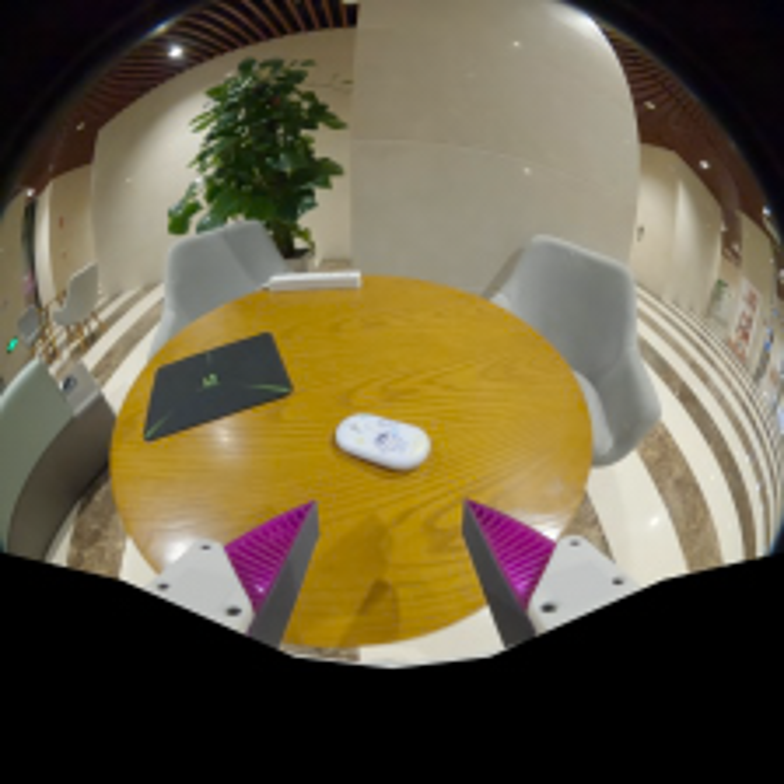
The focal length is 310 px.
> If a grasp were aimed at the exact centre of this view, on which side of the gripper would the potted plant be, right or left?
left
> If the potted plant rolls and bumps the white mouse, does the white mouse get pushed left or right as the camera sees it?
right
